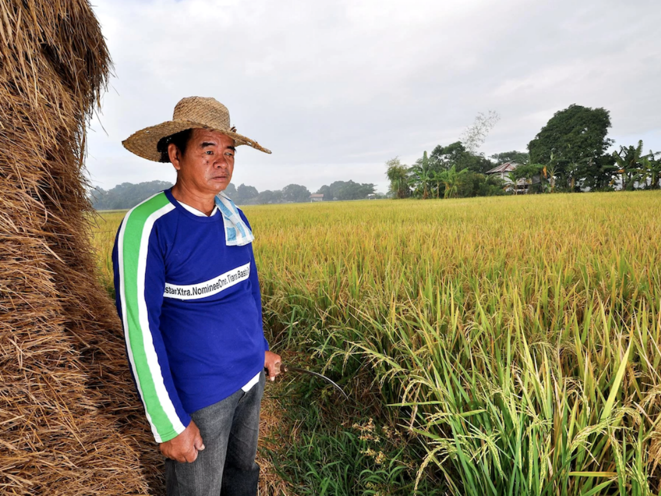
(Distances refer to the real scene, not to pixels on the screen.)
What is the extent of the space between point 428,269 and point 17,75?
207 centimetres

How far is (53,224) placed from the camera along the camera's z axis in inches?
52.3

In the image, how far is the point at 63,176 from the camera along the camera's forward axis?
4.46 feet

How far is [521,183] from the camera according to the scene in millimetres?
31419

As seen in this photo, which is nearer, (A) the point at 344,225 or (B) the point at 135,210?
(B) the point at 135,210

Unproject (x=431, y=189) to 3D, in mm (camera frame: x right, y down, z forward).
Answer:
(8004, -4656, 26895)

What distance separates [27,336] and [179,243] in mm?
659

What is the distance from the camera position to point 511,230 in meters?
3.90

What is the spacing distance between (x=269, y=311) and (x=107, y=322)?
98 cm

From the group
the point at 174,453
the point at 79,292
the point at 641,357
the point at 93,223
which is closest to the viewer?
the point at 174,453

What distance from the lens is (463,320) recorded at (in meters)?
1.65

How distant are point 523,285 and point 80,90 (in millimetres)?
2370

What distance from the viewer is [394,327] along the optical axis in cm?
155

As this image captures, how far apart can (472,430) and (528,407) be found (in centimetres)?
25

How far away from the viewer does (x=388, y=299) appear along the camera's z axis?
5.84 ft

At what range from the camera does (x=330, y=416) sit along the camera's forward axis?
5.58 feet

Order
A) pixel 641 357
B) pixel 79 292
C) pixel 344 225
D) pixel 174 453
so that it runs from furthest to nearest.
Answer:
pixel 344 225 > pixel 79 292 > pixel 641 357 > pixel 174 453

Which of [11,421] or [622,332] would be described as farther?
[622,332]

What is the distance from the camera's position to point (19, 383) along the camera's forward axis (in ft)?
3.57

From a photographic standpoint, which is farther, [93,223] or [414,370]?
[93,223]

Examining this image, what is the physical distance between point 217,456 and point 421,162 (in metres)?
32.2

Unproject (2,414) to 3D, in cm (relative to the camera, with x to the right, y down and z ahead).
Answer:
(-106, 54, 105)

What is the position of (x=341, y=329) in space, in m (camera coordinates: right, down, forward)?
(0.06, 0.43, 1.76)
